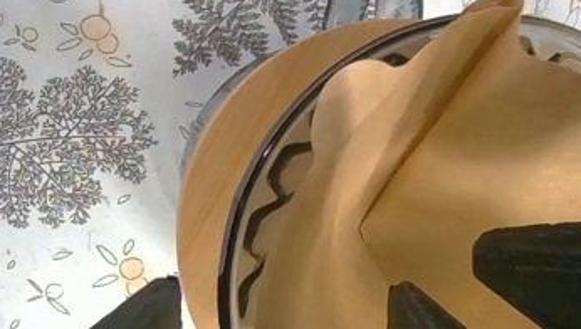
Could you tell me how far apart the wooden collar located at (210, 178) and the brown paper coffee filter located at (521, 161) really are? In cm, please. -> 7.8 cm.
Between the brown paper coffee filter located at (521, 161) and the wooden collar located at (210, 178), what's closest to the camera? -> The brown paper coffee filter.
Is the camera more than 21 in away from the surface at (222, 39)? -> No.
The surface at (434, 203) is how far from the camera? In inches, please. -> 5.6 in.
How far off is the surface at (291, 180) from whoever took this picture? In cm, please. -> 13.4 cm.
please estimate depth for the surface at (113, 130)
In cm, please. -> 28.6 cm.
